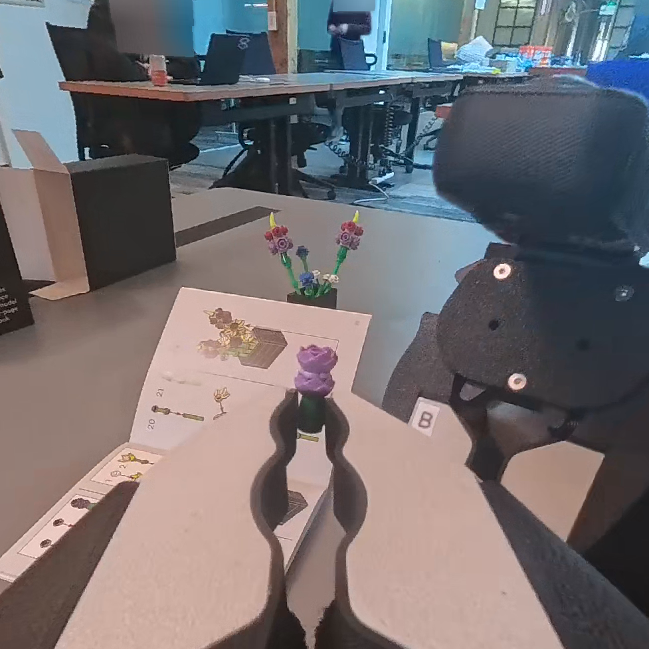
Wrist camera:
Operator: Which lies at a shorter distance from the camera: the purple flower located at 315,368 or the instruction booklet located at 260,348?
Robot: the purple flower
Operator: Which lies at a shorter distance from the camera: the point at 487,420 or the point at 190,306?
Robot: the point at 487,420
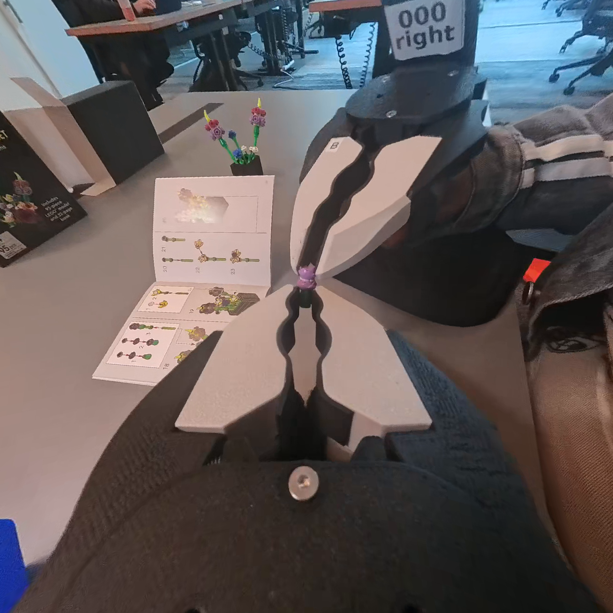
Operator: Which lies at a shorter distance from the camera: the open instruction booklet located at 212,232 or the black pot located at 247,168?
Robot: the open instruction booklet
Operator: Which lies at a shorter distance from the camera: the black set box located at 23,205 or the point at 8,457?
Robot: the point at 8,457
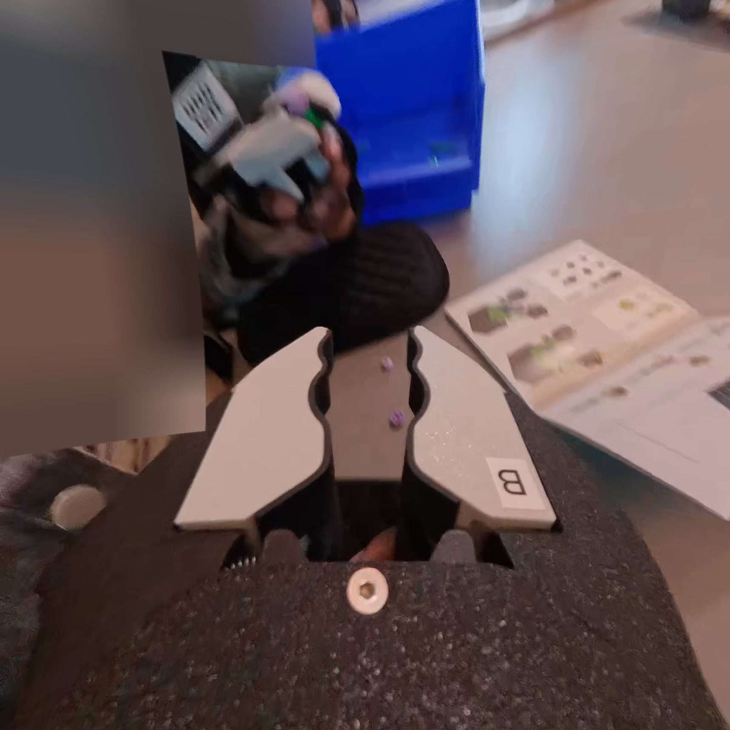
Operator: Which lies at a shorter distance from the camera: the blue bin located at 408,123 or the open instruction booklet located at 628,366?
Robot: the open instruction booklet
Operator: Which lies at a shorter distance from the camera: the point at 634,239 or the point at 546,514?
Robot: the point at 546,514
